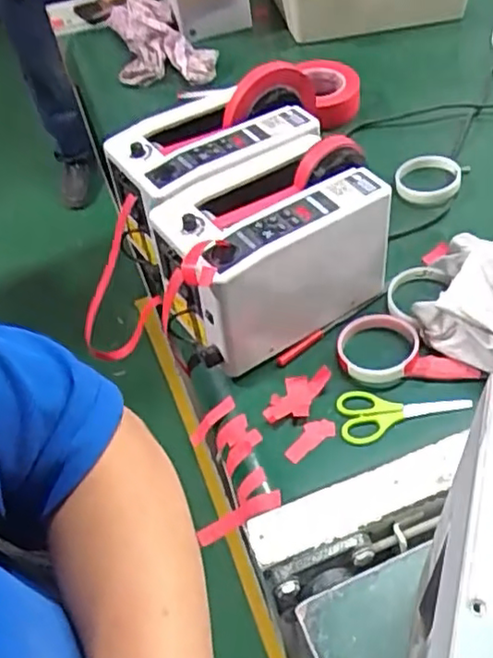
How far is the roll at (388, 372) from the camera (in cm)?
68.0
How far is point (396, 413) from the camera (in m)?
0.64
